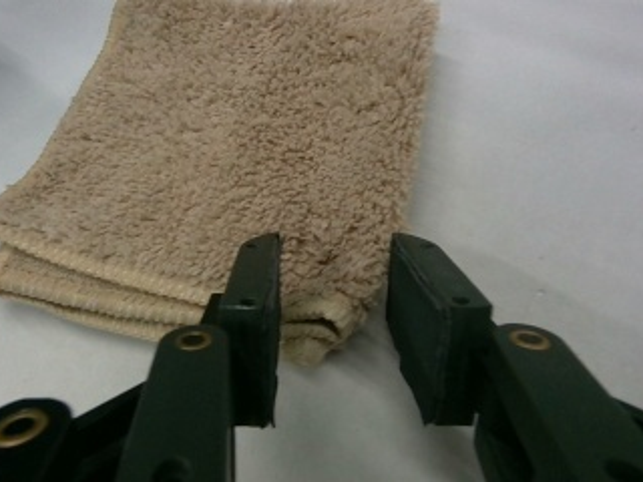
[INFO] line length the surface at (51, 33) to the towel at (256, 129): 17 cm
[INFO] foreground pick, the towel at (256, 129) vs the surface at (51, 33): the towel at (256, 129)
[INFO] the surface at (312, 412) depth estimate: 11 cm
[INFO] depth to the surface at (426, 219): 13 cm
